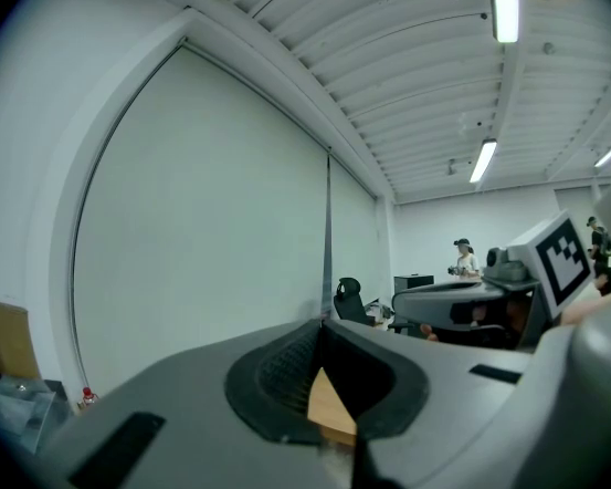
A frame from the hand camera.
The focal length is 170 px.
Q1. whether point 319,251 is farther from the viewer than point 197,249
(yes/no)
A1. yes

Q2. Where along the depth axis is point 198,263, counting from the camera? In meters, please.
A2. 0.76

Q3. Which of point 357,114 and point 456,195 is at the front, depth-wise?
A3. point 357,114

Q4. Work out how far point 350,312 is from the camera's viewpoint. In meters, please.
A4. 1.30

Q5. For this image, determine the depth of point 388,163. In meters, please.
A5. 2.47

